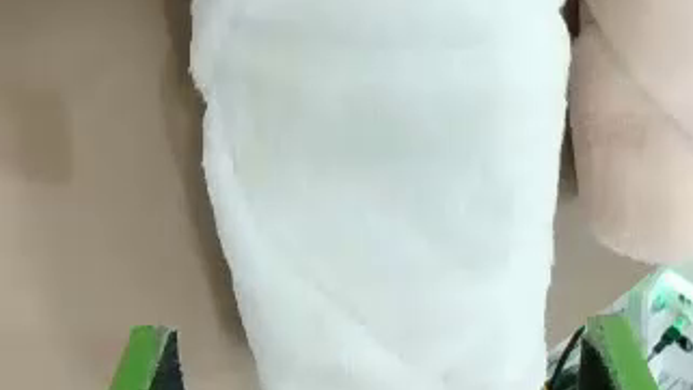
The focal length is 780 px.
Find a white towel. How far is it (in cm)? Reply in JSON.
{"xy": [374, 11], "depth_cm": 14.2}
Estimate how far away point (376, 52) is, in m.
0.14
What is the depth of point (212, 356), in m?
0.23
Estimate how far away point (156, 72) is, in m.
0.19
